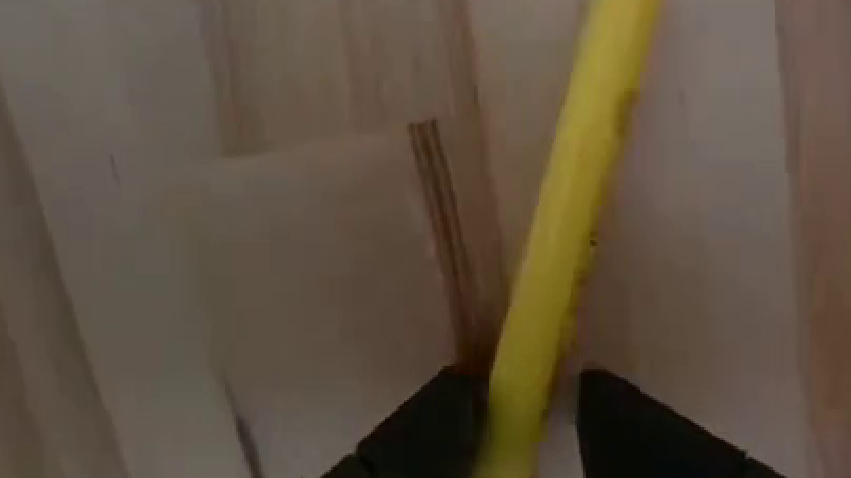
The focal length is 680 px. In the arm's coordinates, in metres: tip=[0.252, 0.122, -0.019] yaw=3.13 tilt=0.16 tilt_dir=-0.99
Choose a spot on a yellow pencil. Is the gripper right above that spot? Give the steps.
Yellow pencil: pixel (559, 239)
Spot straight below the gripper: (539, 407)
Offset right in the image ~ 0.002 m
Offset up in the image ~ 0.029 m
Image right, in the arm's axes = (cos(yaw), sin(yaw)) = (cos(3.13), sin(3.13)) = (-1.000, 0.012)
Image up, in the arm's axes = (-sin(yaw), cos(yaw)) = (-0.012, -1.000)
Move = offset right * image right + offset up * image up = 0.002 * (-1.000, 0.012) + 0.029 * (-0.012, -1.000) = (-0.002, -0.029) m
New position = tip + move = (0.252, 0.122) + (-0.002, -0.029) = (0.250, 0.093) m
Length of the move = sqrt((-0.002)**2 + (-0.029)**2) = 0.029 m
Lined up (within 0.02 m)? 0.029 >= 0.02, so no
